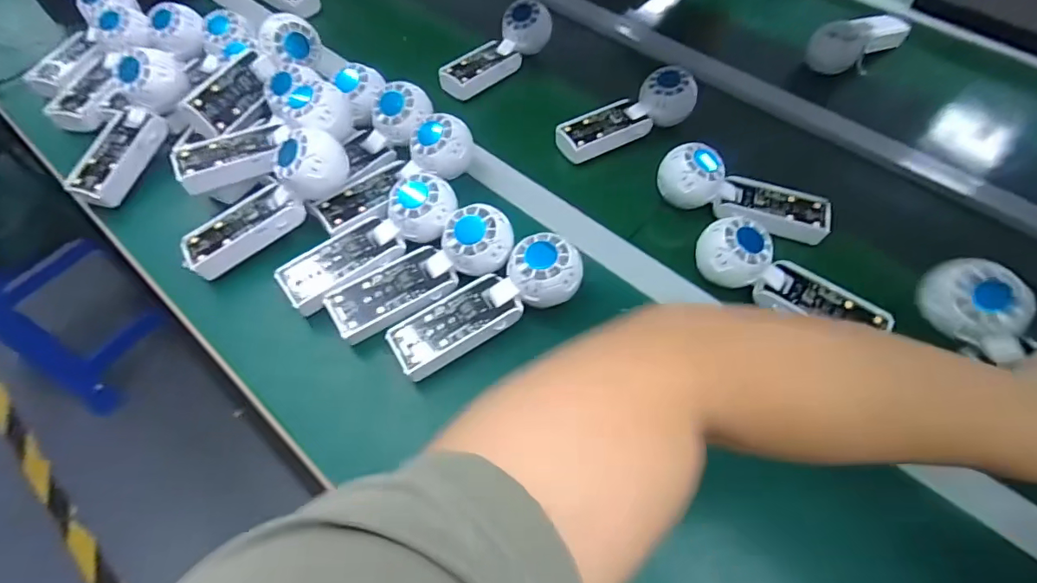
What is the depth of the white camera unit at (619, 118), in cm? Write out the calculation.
Edges: (563, 155), (696, 81)
Physical span ≈ 17.3 cm
Span in pixels = √((696 − 563)² + (155 − 81)²) = 152 px
Focal length ≈ 490 px
Distance from the camera = focal length × physical span ÷ span in pixels = 490 × 17.3 ÷ 152 = 55.8 cm
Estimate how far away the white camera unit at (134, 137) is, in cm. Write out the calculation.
Edges: (163, 51), (96, 205)
Physical span ≈ 17.4 cm
Span in pixels = √((163 − 96)² + (205 − 51)²) = 168 px
Distance from the camera = focal length × physical span ÷ span in pixels = 490 × 17.4 ÷ 168 = 50.8 cm
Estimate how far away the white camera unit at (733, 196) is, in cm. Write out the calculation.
Edges: (657, 167), (831, 218)
Physical span ≈ 18.3 cm
Span in pixels = √((831 − 657)² + (218 − 167)²) = 181 px
Distance from the camera = focal length × physical span ÷ span in pixels = 490 × 18.3 ÷ 181 = 49.5 cm
